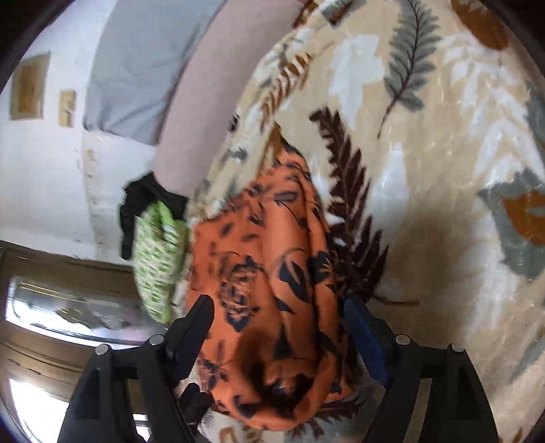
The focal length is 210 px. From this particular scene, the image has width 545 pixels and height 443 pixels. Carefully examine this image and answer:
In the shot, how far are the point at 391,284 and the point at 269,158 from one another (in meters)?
0.237

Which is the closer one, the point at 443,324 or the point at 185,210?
the point at 443,324

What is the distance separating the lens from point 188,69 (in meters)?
0.360

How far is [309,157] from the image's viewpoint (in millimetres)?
218

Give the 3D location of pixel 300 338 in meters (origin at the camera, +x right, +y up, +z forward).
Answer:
(0.016, -0.066, 0.129)

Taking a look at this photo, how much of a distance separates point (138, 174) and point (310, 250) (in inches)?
38.08

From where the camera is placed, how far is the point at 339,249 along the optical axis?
17.3cm

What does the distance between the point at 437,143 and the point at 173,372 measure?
194mm

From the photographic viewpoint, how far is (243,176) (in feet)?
1.163

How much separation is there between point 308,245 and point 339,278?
4.0 cm

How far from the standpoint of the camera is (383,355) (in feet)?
0.213

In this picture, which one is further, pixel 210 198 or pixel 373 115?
pixel 210 198

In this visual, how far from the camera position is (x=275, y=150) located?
0.278m

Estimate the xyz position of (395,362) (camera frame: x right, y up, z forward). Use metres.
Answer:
(0.046, -0.048, 0.062)

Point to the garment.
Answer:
(269,266)

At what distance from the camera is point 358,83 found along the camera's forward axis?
0.157 meters

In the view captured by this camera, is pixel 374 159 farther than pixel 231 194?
No

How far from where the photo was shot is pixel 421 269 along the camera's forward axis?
0.107m
